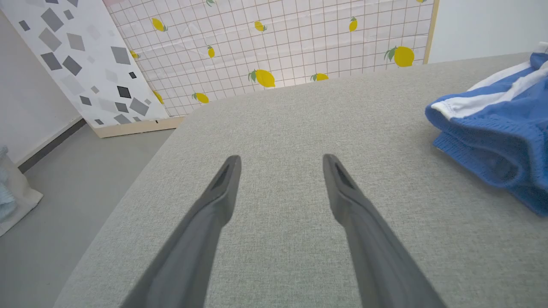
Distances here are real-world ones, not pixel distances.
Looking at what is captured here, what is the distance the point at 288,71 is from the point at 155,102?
0.711m

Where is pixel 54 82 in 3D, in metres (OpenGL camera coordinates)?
(-1.509, 0.436, -1.369)

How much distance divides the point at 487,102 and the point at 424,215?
0.127m

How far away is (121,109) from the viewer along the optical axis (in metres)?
1.130

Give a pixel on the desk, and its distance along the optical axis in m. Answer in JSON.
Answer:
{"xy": [299, 111], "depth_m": 0.344}

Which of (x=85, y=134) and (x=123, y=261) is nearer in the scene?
(x=123, y=261)

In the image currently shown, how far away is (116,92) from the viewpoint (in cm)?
106.2

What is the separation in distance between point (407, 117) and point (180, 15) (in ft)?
2.972

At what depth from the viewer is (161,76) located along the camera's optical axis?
98.7 centimetres

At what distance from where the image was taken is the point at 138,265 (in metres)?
0.209

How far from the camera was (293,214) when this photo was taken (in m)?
0.207

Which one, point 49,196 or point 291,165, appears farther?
point 49,196

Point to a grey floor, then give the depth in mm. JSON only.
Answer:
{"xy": [86, 171], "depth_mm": 1071}

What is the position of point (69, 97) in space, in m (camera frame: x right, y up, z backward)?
(-1.120, 0.266, -1.106)

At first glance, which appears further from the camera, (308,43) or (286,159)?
(308,43)

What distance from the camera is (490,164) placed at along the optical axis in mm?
171

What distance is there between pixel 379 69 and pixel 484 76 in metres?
0.608

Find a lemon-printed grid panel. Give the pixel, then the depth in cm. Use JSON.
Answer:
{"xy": [299, 39], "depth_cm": 83.4}

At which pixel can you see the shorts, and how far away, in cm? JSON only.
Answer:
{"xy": [492, 128], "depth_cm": 15.7}

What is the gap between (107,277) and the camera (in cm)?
21.0

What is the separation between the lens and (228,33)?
842mm
